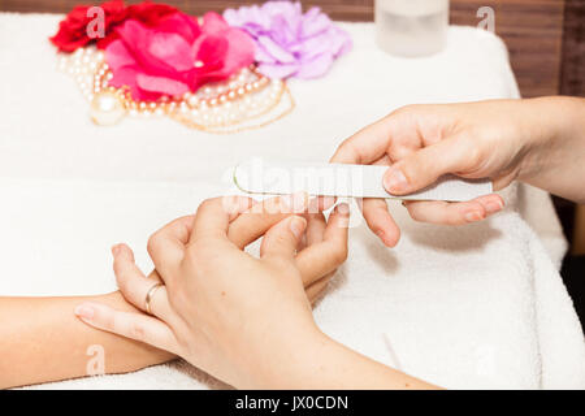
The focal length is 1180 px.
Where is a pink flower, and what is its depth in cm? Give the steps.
Position in the image: (176, 55)
Endpoints: (108, 64), (254, 43)
Span in the image = sqrt((254 - 108)**2 + (64 - 43)**2) = 148 px
True span ~ 11.7 cm
Depth = focal length * true span / span in the image = 1180 * 11.7 / 148 = 93.3 cm
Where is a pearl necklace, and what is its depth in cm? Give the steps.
Position in the image: (189, 107)
Endpoints: (59, 65), (290, 109)
Span in the image = sqrt((290 - 59)**2 + (109 - 65)**2) = 235 px
True span ~ 18.7 cm
Depth = focal length * true span / span in the image = 1180 * 18.7 / 235 = 93.9 cm
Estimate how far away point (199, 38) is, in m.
0.942
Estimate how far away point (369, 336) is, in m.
0.728
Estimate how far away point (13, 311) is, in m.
0.731
